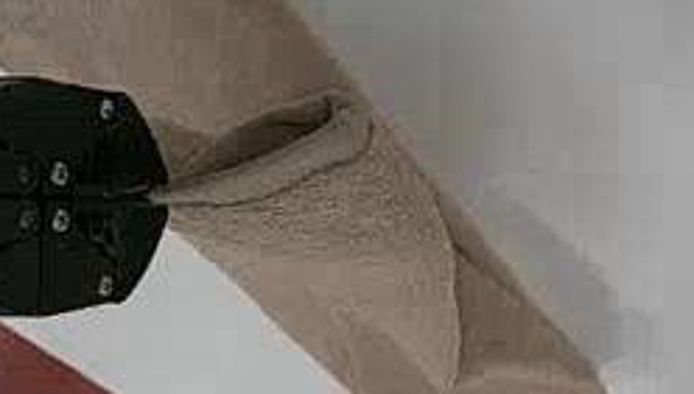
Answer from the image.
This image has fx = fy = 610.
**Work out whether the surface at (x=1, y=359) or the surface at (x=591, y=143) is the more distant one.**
the surface at (x=1, y=359)

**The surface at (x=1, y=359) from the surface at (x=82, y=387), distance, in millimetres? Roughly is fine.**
341mm

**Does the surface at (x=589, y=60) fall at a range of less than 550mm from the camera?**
yes

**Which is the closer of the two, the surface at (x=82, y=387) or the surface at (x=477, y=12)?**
the surface at (x=477, y=12)

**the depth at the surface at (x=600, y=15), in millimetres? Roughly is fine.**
257mm

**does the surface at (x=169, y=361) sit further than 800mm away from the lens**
no

